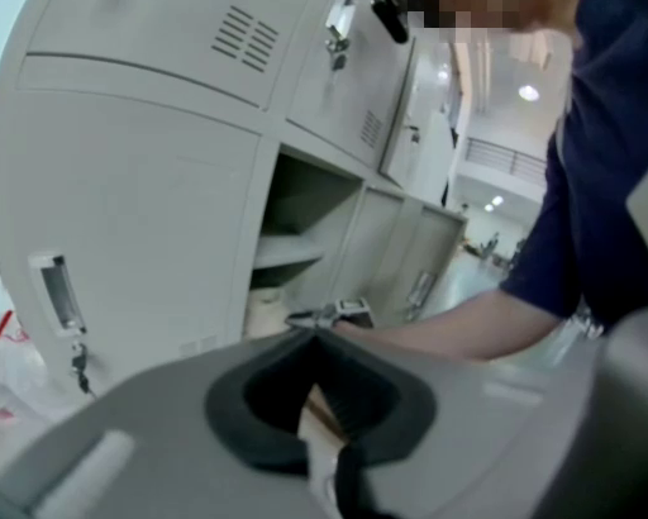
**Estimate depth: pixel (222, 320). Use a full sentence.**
As far as I can tell, pixel (222, 320) is 28.5 cm from the camera.

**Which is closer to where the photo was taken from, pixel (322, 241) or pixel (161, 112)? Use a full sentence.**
Weighing pixel (322, 241) against pixel (161, 112) for camera distance, the nearer is pixel (161, 112).

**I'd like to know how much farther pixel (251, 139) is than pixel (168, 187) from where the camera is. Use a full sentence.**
How much farther pixel (251, 139) is than pixel (168, 187) from the camera: 3.9 cm.

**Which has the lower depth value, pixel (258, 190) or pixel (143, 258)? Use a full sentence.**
In the comparison between pixel (258, 190) and pixel (143, 258), the closer to the camera is pixel (143, 258).

